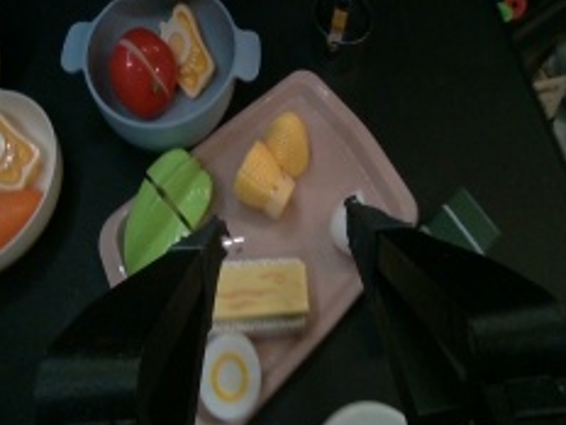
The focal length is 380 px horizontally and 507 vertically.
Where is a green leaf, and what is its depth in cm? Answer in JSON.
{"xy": [171, 201], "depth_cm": 28.7}
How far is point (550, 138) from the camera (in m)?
0.38
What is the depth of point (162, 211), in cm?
28.5
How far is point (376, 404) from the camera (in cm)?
27.2
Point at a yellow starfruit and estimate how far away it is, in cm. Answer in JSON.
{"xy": [272, 162], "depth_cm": 31.5}
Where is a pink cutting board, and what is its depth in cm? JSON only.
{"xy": [335, 145], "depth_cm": 35.9}
